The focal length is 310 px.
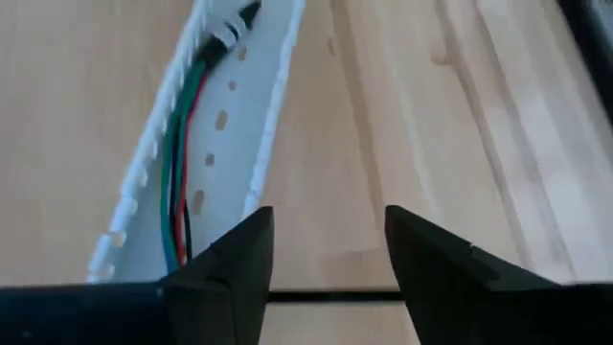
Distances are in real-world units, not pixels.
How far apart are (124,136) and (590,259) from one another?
353mm

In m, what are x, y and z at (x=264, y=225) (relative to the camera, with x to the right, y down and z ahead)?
(-0.012, 0.015, 0.089)

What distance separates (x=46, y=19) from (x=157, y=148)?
0.090 metres

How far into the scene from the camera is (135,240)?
146mm

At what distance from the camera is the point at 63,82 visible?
0.513 ft

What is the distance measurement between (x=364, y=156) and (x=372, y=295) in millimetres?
86

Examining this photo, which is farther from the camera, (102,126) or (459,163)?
(459,163)

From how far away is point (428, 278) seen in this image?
78 millimetres

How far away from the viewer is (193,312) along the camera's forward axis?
0.147 ft

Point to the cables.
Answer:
(177,172)

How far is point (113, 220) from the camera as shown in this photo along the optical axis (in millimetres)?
145

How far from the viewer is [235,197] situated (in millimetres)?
168

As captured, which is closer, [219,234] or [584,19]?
[219,234]

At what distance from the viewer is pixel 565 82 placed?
12.66 inches

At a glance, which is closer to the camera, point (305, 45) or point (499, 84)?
point (305, 45)

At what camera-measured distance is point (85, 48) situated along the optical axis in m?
0.165

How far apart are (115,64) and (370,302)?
7.63 inches

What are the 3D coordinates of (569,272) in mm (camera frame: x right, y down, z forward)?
(207, 78, 241)
